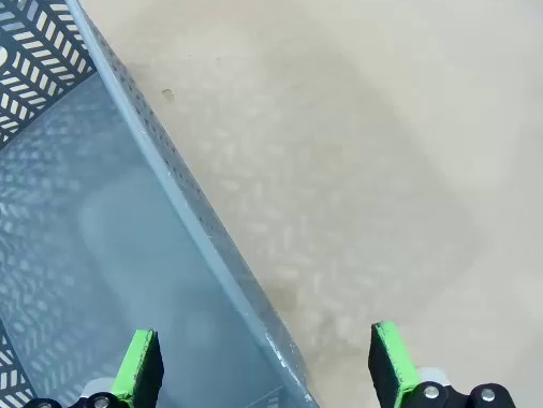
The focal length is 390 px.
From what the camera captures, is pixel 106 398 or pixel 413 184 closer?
pixel 106 398

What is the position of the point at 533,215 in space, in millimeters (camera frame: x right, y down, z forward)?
(191, 7, 237)

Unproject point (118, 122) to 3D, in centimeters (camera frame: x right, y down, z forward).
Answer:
(-11.6, -6.2, 27.5)

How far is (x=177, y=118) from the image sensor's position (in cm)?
27.5

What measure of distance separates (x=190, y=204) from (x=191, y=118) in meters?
0.147

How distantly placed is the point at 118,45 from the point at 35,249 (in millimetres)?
182

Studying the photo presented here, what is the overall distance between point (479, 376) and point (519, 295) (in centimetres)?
6.2

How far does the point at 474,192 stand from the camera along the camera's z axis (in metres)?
0.245

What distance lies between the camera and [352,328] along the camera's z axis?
0.778 feet

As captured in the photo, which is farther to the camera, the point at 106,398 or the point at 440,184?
the point at 440,184

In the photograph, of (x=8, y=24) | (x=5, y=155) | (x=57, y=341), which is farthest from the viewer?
(x=5, y=155)

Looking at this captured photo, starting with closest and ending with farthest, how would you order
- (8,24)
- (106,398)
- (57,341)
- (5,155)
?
(106,398) < (8,24) < (57,341) < (5,155)

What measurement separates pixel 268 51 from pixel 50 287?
0.244 meters

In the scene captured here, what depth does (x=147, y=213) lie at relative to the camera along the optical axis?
0.260 metres

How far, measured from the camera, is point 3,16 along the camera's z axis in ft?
0.616

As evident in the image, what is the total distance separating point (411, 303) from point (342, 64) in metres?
0.174

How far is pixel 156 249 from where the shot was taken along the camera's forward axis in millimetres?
254

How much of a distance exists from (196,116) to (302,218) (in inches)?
4.18

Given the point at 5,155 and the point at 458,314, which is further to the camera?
the point at 5,155

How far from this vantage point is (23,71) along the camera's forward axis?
0.236m

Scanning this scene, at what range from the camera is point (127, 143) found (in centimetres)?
27.1

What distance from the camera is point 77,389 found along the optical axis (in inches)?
9.48

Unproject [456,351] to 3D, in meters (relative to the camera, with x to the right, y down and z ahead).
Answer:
(0.125, 0.098, 0.226)
